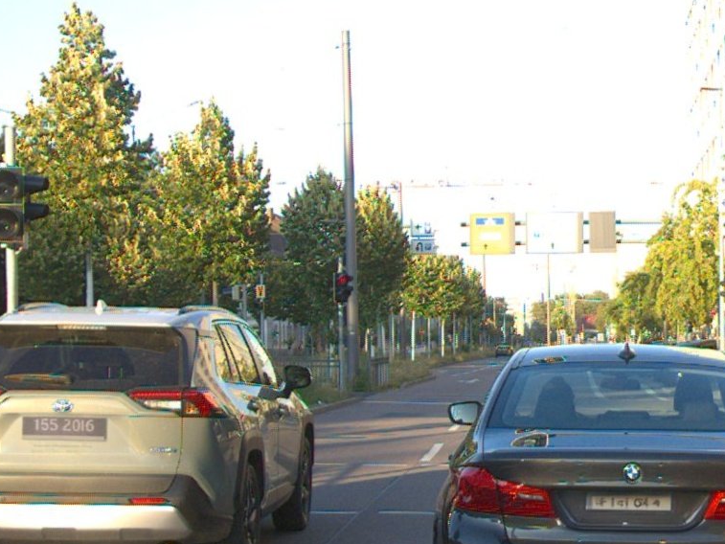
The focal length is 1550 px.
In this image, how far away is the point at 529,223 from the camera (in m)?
74.5

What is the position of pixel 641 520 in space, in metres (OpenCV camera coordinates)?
(1.17, 1.00, 6.41)

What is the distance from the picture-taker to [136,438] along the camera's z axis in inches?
346

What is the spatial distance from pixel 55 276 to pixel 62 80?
3832 centimetres

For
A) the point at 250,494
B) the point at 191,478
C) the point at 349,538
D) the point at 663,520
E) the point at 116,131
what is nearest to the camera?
the point at 663,520

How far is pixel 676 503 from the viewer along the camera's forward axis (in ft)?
21.2

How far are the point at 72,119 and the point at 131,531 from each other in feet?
59.3

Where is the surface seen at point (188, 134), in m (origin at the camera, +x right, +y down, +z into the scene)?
(-3.79, -2.87, 34.90)

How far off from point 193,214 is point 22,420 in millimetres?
26044

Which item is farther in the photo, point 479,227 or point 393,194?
point 479,227

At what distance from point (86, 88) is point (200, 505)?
1847cm

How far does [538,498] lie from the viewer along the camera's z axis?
652 centimetres

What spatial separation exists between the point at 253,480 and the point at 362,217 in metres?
43.7

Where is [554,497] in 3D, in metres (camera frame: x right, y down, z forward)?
(0.78, 0.88, 6.30)

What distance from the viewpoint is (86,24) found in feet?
87.5

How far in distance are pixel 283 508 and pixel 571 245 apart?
63.2 metres

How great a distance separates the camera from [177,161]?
34744mm

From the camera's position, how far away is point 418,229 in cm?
7520

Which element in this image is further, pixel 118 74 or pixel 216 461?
pixel 118 74

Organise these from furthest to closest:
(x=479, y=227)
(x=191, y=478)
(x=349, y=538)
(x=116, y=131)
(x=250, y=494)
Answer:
(x=479, y=227) → (x=116, y=131) → (x=349, y=538) → (x=250, y=494) → (x=191, y=478)

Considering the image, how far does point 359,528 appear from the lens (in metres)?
12.1

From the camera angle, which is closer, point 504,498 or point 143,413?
point 504,498

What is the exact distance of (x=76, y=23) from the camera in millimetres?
26761
